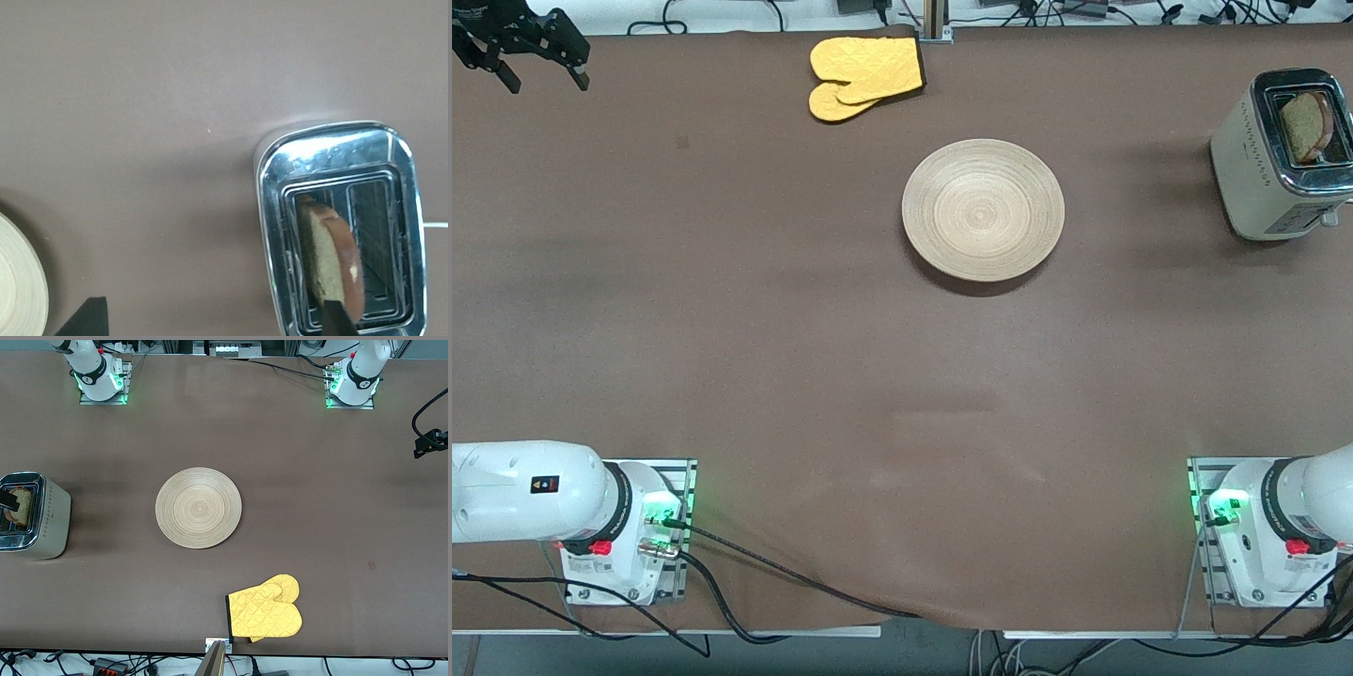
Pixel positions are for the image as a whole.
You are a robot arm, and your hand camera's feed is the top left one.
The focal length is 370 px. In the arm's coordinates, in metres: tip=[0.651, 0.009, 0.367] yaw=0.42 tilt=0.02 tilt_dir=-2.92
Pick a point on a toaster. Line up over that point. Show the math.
Toaster: at (378, 151)
Going straight down, the gripper lands at: (238, 188)
Offset right in the image ≈ 0.136 m
Offset up in the image ≈ 0.061 m
Image right, in the arm's axes = (cos(yaw), sin(yaw)) = (cos(0.42), sin(0.42)) = (0.913, 0.408)
Image up, in the arm's axes = (-sin(yaw), cos(yaw)) = (-0.408, 0.913)
Move = offset right × image right + offset up × image up = 0.136 × (0.913, 0.408) + 0.061 × (-0.408, 0.913) = (0.099, 0.111) m
Target = tip + move = (0.651, 0.009) + (0.099, 0.111) = (0.750, 0.120) m
Length of the move = √(0.099² + 0.111²) = 0.149 m
Lined up already (within 0.02 m)? 0.149 ≥ 0.02, so no
